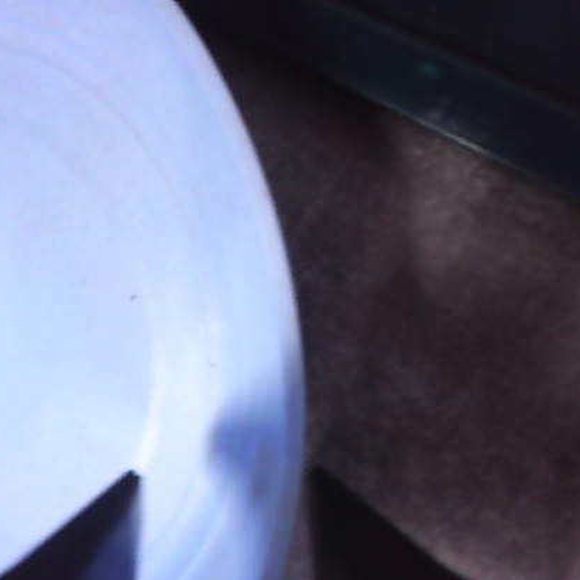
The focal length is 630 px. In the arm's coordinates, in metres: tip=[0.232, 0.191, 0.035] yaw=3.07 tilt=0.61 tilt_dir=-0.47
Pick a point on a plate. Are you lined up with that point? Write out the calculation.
Plate: at (27, 288)
Where the gripper would land, going straight down: (248, 476)
Offset right in the image ≈ -0.062 m
Offset up in the image ≈ 0.035 m
Image right, in the arm's axes = (cos(yaw), sin(yaw)) = (cos(3.07), sin(3.07)) = (-0.997, 0.072)
Image up, in the arm's axes = (-sin(yaw), cos(yaw)) = (-0.072, -0.997)
Move = offset right · image right + offset up · image up = -0.062 · (-0.997, 0.072) + 0.035 · (-0.072, -0.997) = (0.059, -0.039) m
Goal = tip + move = (0.232, 0.191) + (0.059, -0.039) = (0.291, 0.152) m
Length of the move = √(0.059² + (-0.039)²) = 0.071 m
Lined up (within 0.02 m)? 0.071 ≥ 0.02, so no
